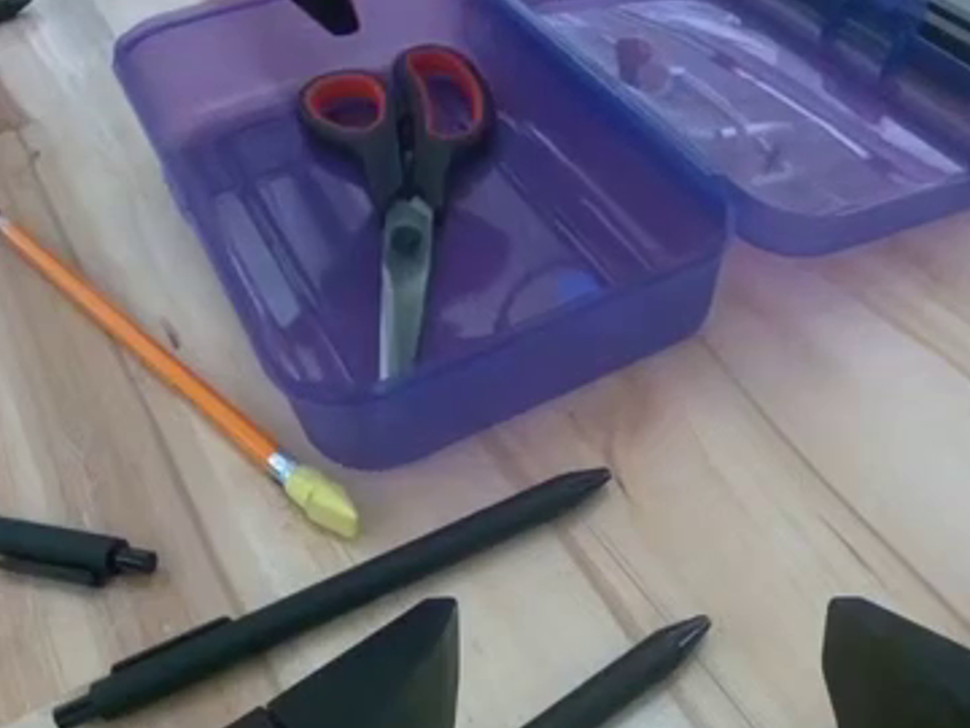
the scissors from fingertips, gripper axes: 0.08m left; 0.07m up; 0.26m forward
Image vertical correction to aim the jaws at the black pen @ (631, 675): down
the black pen @ (631, 675) forward offset from the jaw tips along the gripper's pointing direction: 0.08m
